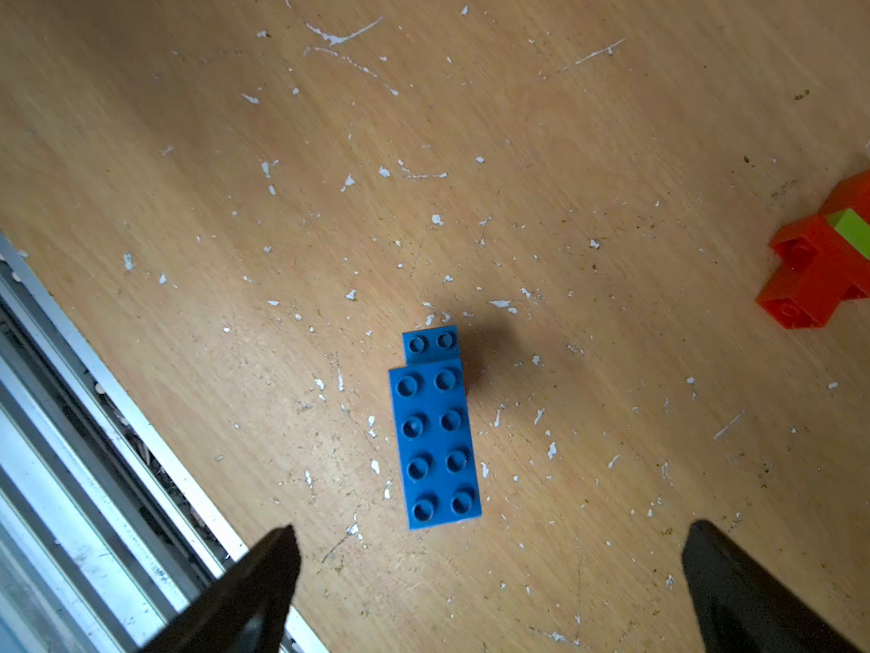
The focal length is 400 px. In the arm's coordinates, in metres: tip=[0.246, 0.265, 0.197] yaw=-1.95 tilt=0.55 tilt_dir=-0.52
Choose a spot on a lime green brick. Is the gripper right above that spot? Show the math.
Lime green brick: pixel (846, 221)
Where the gripper would land: (468, 463)
Error right in the image ~ 0.263 m
Error up in the image ~ 0.127 m
Image right, in the arm's axes = (cos(yaw), sin(yaw)) = (cos(-1.95), sin(-1.95)) = (-0.370, -0.929)
Image up, in the arm's axes = (-sin(yaw), cos(yaw)) = (0.929, -0.370)
Move = error right * image right + error up * image up = 0.263 * (-0.370, -0.929) + 0.127 * (0.929, -0.370) = (0.021, -0.291) m
Target = tip + move = (0.246, 0.265) + (0.021, -0.291) = (0.267, -0.026) m
Length of the move = sqrt(0.021**2 + (-0.291)**2) = 0.292 m
Lined up (within 0.02 m)? 0.292 >= 0.02, so no
